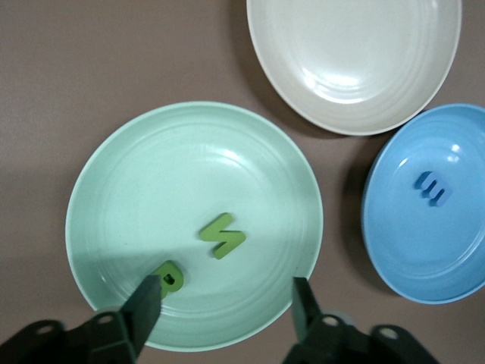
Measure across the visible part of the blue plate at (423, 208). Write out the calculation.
True size ≈ 17.2 cm
Edges: (423, 113), (423, 302)
Apparent size = 302 - 113 = 189 px
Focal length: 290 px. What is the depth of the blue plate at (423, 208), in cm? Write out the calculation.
Depth = focal length · true size / apparent size = 290 · 17.2 / 189 = 26.4 cm
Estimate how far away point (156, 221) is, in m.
0.234
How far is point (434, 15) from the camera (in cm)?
26.1
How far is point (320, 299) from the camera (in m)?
0.285
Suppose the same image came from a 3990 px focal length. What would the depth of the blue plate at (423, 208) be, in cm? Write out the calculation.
Depth = focal length · true size / apparent size = 3990 · 17.2 / 189 = 363.1 cm
